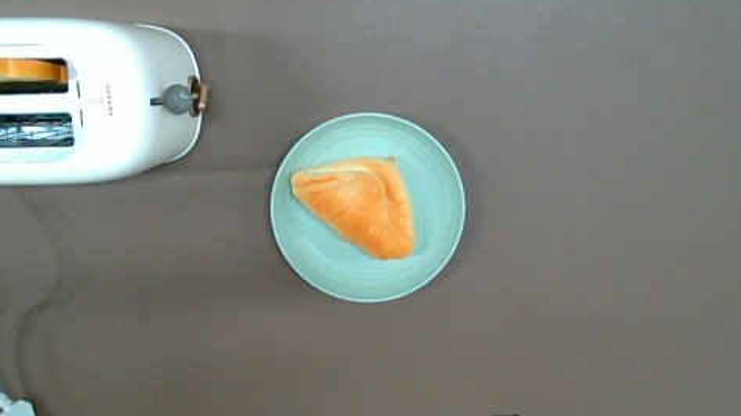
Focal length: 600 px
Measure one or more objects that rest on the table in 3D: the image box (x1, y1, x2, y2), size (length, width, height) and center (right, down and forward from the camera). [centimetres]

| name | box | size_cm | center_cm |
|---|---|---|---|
| light green plate | [270, 113, 466, 302] | [19.5, 19.3, 1.6] | [-0.3, 0.2, 63.2] |

